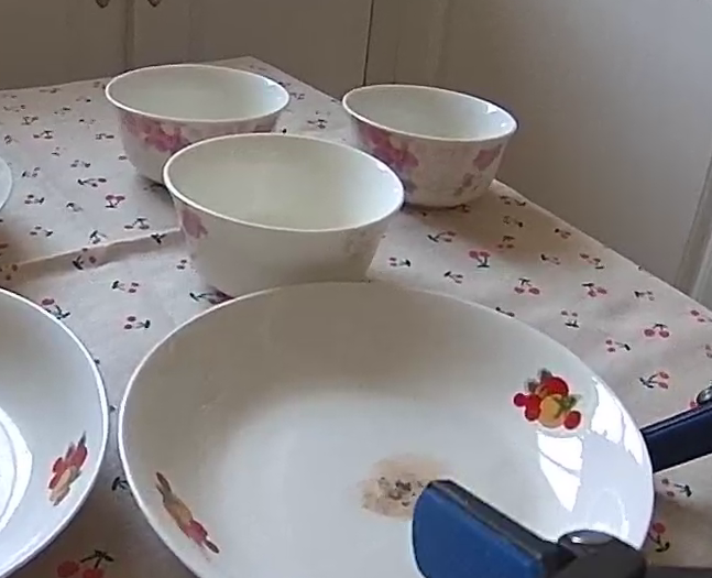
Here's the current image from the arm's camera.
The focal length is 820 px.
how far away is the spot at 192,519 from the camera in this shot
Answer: About 24.2 cm
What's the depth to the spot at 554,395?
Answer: About 31.3 cm
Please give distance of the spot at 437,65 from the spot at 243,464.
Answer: About 87.9 cm
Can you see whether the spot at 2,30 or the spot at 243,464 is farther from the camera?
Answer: The spot at 2,30
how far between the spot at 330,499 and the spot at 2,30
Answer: About 73.6 cm
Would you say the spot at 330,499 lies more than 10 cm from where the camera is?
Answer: Yep
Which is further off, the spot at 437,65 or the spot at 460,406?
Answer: The spot at 437,65
